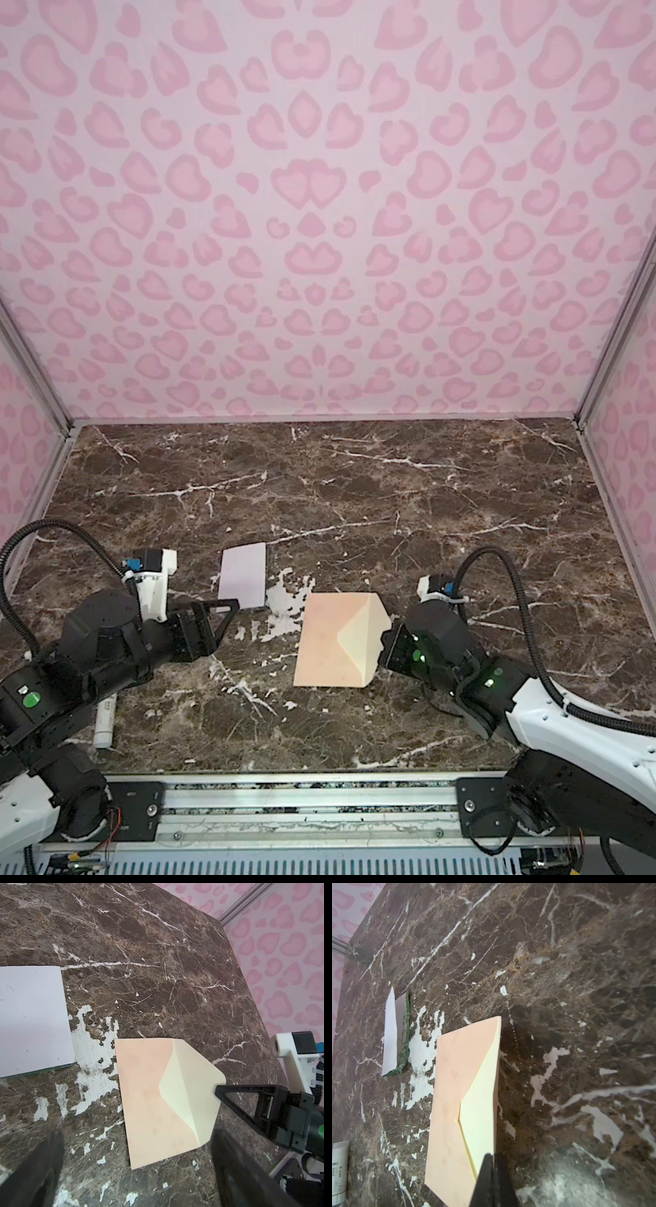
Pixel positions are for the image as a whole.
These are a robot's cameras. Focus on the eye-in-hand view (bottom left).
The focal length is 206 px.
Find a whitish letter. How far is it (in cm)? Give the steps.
Pixel: (28, 1021)
Opposite edges: (20, 965), (32, 1072)
Size in pixels = √((32 - 20)² + (1072 - 965)²) = 108 px
Actual size ≈ 12.6 cm
Distance = focal length × actual size / size in pixels = 206 × 12.6 / 108 = 24.0 cm
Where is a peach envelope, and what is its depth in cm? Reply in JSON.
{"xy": [144, 1101], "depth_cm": 30.3}
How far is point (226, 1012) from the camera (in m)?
0.554
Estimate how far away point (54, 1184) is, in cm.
8.4
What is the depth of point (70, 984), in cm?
30.6
